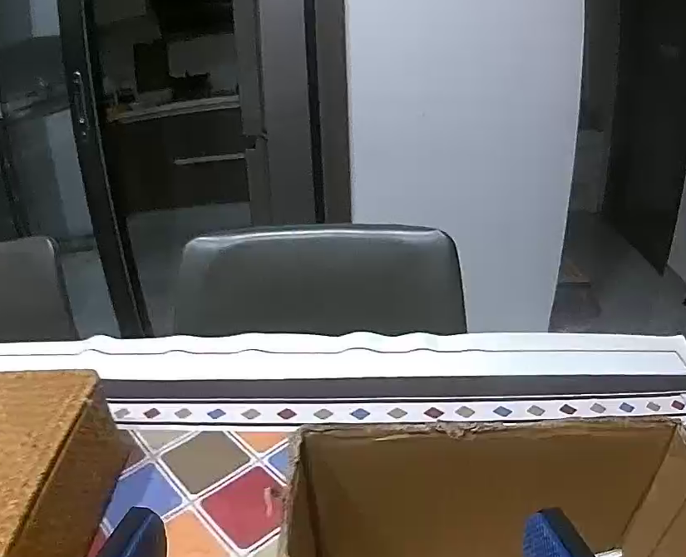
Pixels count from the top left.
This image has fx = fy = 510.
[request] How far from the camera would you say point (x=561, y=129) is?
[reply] Close to 1.21 meters.
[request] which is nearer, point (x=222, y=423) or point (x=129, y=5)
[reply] The closer one is point (x=222, y=423).
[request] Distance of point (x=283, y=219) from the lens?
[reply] It's about 1.56 meters away.
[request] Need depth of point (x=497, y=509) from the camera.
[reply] The depth is 0.28 meters.
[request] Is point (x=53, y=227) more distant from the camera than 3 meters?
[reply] no
